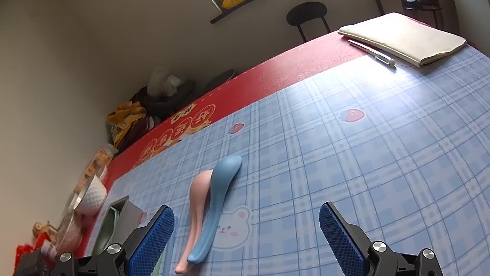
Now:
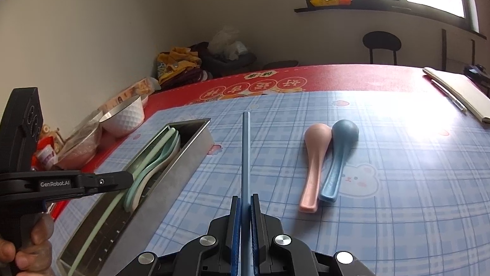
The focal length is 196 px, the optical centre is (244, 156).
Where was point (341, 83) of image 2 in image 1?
[245, 96]
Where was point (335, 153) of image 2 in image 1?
[211, 203]
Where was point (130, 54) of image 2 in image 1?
[82, 129]
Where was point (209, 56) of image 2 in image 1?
[151, 101]
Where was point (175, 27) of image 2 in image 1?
[114, 84]
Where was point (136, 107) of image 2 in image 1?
[95, 187]
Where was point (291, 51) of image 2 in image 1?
[224, 62]
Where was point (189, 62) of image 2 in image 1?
[134, 114]
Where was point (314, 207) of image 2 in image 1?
[183, 269]
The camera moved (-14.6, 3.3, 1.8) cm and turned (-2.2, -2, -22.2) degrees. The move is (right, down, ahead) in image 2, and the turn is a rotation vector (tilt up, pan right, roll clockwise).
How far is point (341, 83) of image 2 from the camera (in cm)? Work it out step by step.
Same point in image 1: (245, 96)
Lens distortion: too large to triangulate
Depth ≈ 35.6 cm
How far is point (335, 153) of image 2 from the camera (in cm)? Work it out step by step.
Same point in image 1: (211, 203)
Lens distortion: too large to triangulate
Depth ≈ 19.6 cm
